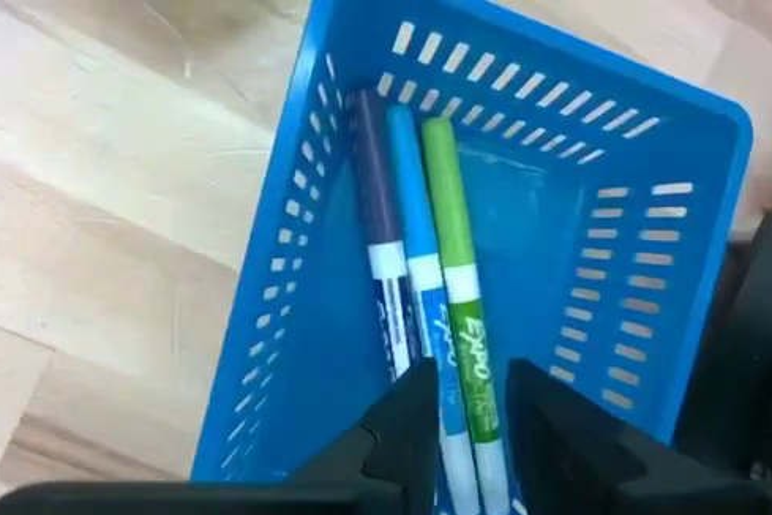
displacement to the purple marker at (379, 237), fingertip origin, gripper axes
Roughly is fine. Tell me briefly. 0.02m left, 0.02m up and 0.05m forward, relative to the hand.
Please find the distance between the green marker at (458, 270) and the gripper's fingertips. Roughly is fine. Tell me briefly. 0.06m.
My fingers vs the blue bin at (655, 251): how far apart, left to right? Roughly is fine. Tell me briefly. Best guess: 0.06m right.
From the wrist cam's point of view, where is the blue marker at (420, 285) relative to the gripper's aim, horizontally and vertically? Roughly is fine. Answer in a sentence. Shift 0.01m left and 0.00m up.
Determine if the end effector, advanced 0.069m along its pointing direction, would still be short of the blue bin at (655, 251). No
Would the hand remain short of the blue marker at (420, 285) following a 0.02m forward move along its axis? Yes
